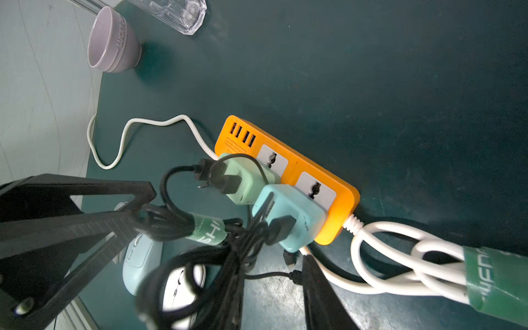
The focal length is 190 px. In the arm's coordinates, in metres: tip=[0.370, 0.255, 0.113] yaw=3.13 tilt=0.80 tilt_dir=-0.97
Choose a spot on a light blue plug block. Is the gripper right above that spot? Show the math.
Light blue plug block: at (308, 212)
Going straight down, the gripper lands at: (296, 250)
Error right in the picture ≈ 0.007 m
Error up in the picture ≈ 0.022 m
Picture right, in the arm's axes = (cos(yaw), sin(yaw)) = (cos(3.13), sin(3.13)) = (-1.000, 0.012)
Picture up, in the arm's axes = (-sin(yaw), cos(yaw)) = (-0.012, -1.000)
Move = error right × picture right + error up × picture up = 0.007 × (-1.000, 0.012) + 0.022 × (-0.012, -1.000) = (-0.007, -0.022) m
New position = tip + move = (0.370, 0.255) + (-0.007, -0.022) = (0.363, 0.233) m
Distance to move = √((-0.007)² + (-0.022)²) = 0.023 m
Lined up (within 0.02 m)? 0.023 ≥ 0.02, so no
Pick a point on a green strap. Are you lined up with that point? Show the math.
Green strap: at (207, 228)
Going straight down, the gripper lands at: (296, 250)
Error right in the picture ≈ -0.043 m
Error up in the picture ≈ 0.015 m
Picture right, in the arm's axes = (cos(yaw), sin(yaw)) = (cos(3.13), sin(3.13)) = (-1.000, 0.012)
Picture up, in the arm's axes = (-sin(yaw), cos(yaw)) = (-0.012, -1.000)
Move = error right × picture right + error up × picture up = -0.043 × (-1.000, 0.012) + 0.015 × (-0.012, -1.000) = (0.043, -0.016) m
New position = tip + move = (0.370, 0.255) + (0.043, -0.016) = (0.413, 0.239) m
Distance to move = √(0.043² + (-0.016)²) = 0.046 m
Lined up (within 0.02 m)? 0.046 ≥ 0.02, so no
